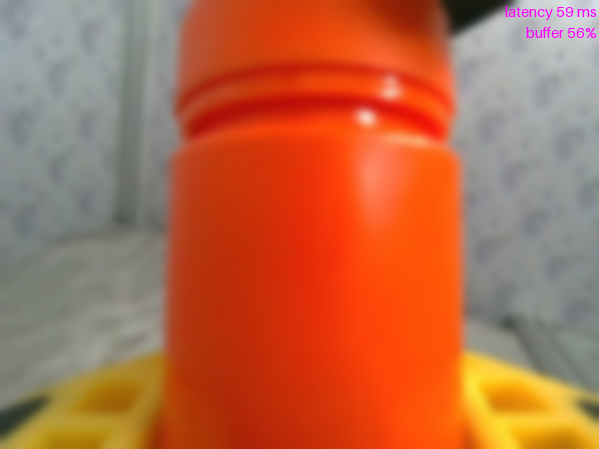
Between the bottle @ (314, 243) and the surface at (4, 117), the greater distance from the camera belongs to the surface at (4, 117).
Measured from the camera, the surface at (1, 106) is 442 millimeters away.
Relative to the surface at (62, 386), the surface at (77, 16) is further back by 449 millimeters.
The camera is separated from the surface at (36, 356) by 335 millimeters.
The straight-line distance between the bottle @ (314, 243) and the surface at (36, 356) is 400 millimeters.
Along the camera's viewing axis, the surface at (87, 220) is 634 millimeters out.
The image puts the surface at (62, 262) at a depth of 491 millimeters.
